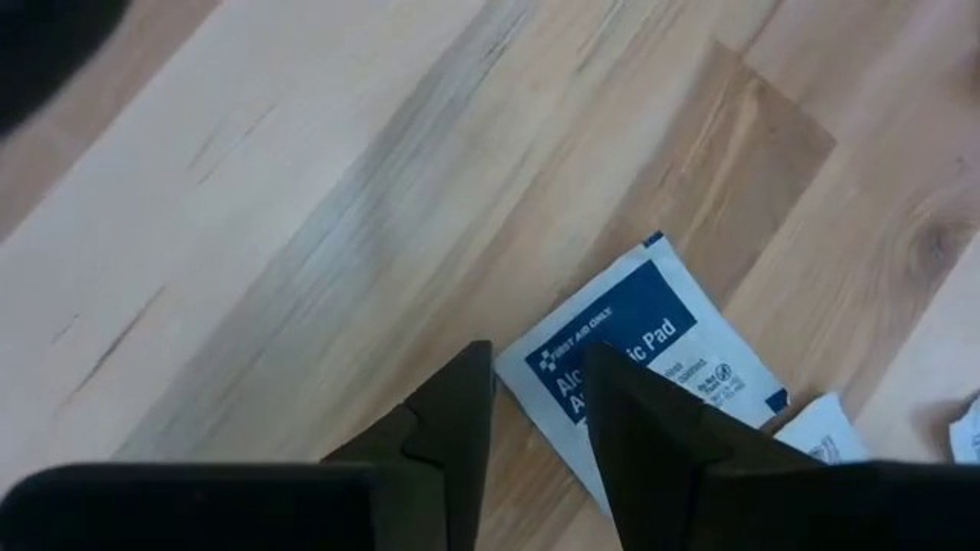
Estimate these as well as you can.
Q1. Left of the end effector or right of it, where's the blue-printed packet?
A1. Aligning the TCP with the blue-printed packet requires a shift to the right.

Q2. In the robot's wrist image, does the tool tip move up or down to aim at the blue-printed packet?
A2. To aim directly at the blue-printed packet, the end effector must shift, in its own camera frame, up.

